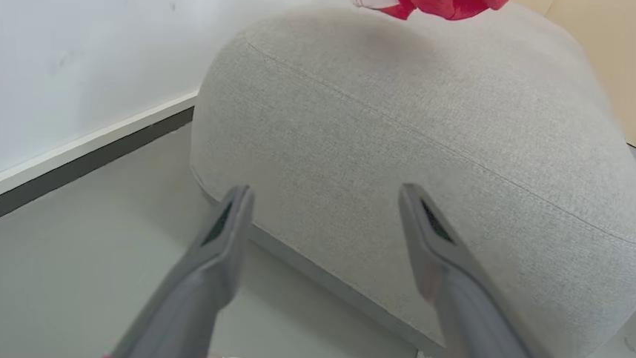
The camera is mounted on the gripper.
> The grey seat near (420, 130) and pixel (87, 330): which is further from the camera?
Pixel (87, 330)
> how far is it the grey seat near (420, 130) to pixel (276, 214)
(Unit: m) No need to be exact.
0.21 m
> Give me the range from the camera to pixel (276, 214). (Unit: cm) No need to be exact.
46 cm
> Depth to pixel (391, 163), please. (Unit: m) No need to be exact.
0.37 m
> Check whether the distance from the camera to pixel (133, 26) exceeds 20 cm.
Yes
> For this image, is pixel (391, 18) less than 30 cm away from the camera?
No
